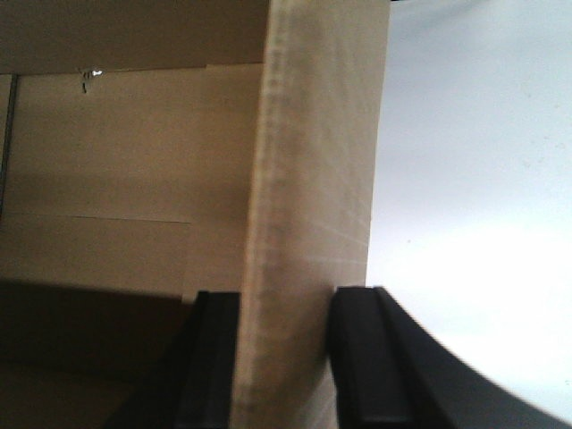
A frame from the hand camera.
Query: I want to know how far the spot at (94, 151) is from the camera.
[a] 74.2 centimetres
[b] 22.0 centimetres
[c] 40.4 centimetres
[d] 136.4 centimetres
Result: [c]
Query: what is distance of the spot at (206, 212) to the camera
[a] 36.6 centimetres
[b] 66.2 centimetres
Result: [a]
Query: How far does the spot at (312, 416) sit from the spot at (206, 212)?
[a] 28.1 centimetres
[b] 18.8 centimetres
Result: [a]
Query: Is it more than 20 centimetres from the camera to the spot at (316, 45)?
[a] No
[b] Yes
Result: [a]
